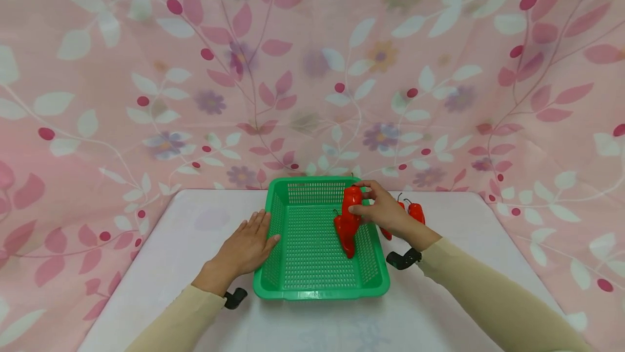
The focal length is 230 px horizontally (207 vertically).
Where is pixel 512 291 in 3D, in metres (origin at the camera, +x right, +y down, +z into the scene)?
(0.272, 0.175, 0.313)

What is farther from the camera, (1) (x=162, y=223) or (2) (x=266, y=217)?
(1) (x=162, y=223)

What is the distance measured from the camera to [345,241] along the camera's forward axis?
1.876 feet

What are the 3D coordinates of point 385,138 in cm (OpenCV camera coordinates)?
(19.1, -11.3, 61.3)

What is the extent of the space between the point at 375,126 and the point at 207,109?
0.425m

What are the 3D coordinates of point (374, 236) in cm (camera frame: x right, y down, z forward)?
(13.6, 15.1, 51.7)

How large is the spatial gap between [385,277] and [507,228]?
1.453 feet

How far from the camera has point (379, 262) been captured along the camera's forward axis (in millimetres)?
467

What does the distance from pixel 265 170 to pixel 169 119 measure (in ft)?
0.932

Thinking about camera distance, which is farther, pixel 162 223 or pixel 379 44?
pixel 162 223

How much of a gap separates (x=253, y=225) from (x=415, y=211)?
0.443 m

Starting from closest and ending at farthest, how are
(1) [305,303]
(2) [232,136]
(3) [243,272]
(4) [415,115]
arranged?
(3) [243,272] < (1) [305,303] < (4) [415,115] < (2) [232,136]

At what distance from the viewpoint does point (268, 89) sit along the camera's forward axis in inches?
20.28

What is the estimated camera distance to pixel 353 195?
51.0cm

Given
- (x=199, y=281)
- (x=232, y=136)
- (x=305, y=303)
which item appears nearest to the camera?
(x=199, y=281)

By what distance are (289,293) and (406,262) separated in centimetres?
22.8

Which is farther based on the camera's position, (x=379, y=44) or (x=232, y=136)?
(x=232, y=136)

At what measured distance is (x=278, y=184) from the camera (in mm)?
656

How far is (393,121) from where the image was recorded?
58.0cm

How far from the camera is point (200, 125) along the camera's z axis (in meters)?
0.595

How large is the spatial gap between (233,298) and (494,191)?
2.510 feet

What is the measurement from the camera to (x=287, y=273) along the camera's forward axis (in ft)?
1.809

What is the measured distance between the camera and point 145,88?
0.492 metres
